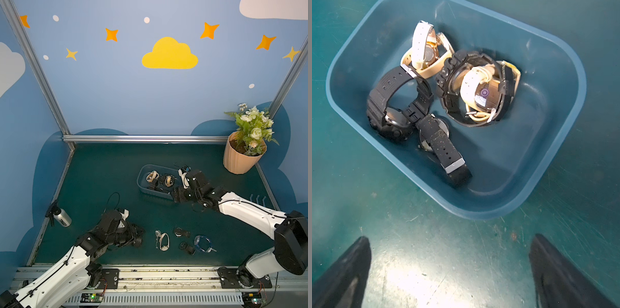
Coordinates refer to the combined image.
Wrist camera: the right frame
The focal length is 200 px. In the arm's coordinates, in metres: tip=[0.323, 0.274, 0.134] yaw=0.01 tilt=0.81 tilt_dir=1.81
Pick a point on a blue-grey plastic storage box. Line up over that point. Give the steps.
Blue-grey plastic storage box: pixel (504, 155)
Spot straight below the gripper: (476, 231)
Offset right in the picture ≈ 0.034 m
Offset up in the picture ≈ 0.075 m
Picture right, in the arm's axes = (cos(yaw), sin(yaw)) = (cos(0.01), sin(0.01)) = (1.000, 0.010)
Picture up, in the arm's axes = (-sin(yaw), cos(yaw)) = (-0.010, 1.000)
Move = offset right · picture right + offset up · picture up = 0.034 · (1.000, 0.010) + 0.075 · (-0.010, 1.000) = (0.033, 0.075) m
New position = tip + move = (0.323, 0.274) + (0.033, 0.075) = (0.356, 0.349) m
Length of the move = √(0.033² + 0.075²) = 0.082 m
Lined up before the move (within 0.02 m)? 0.082 ≥ 0.02, so no
